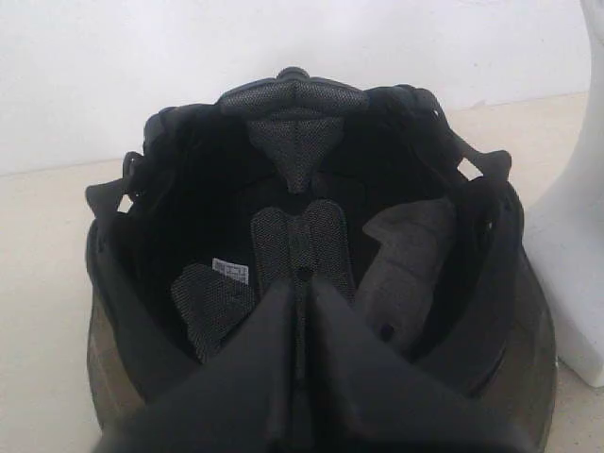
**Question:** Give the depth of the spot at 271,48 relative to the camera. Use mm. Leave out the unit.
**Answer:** 634

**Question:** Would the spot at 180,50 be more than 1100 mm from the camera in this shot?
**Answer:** Nope

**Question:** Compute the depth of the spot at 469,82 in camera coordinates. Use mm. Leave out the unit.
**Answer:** 690

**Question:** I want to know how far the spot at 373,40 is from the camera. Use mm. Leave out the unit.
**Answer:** 643

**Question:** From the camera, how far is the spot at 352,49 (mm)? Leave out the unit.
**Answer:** 647

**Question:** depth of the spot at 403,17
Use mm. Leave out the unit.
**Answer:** 630

